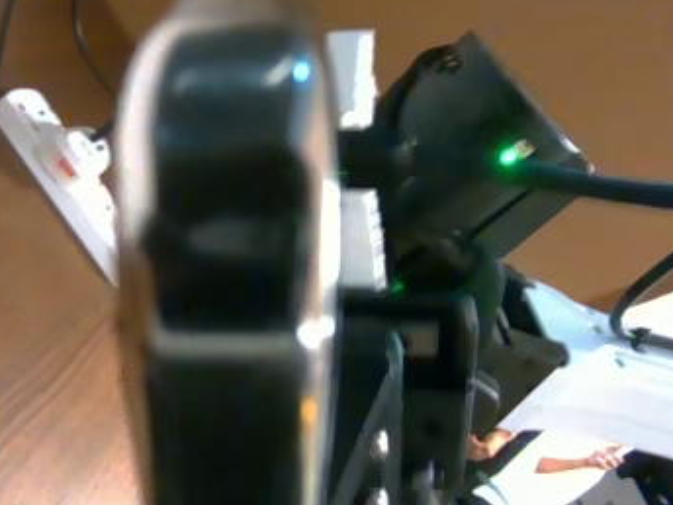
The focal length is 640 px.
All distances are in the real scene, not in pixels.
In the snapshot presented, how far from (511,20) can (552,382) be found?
25.80 inches

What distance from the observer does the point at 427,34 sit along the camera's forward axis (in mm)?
845

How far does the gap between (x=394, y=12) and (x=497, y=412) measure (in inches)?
26.75

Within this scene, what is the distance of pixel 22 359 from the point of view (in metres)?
0.45

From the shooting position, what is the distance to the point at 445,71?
8.84 inches

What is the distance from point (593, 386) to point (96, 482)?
14.10 inches

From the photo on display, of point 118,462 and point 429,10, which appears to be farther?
point 429,10

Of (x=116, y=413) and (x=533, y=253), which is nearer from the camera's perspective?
(x=116, y=413)

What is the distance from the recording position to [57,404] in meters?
0.46

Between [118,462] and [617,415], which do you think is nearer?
[617,415]

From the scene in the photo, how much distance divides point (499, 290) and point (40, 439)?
0.35m

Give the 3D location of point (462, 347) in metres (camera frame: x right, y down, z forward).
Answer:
(0.034, 0.026, 0.179)

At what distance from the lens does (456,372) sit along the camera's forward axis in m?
0.18

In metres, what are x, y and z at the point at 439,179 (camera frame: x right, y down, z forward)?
(0.034, -0.025, 0.222)

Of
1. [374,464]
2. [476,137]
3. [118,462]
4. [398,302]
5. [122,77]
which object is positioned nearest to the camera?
[374,464]

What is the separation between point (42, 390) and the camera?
455 millimetres

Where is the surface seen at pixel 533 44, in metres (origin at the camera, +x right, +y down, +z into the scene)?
(0.242, -0.259, 0.835)

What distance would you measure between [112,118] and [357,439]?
0.70 metres

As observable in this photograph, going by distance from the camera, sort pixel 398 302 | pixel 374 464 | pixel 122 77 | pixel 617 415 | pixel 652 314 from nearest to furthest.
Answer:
pixel 374 464 < pixel 398 302 < pixel 617 415 < pixel 122 77 < pixel 652 314

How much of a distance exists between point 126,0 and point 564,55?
0.59 metres

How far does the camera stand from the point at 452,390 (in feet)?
0.61

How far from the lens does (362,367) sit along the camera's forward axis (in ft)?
0.50

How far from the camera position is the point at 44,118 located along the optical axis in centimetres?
57.5
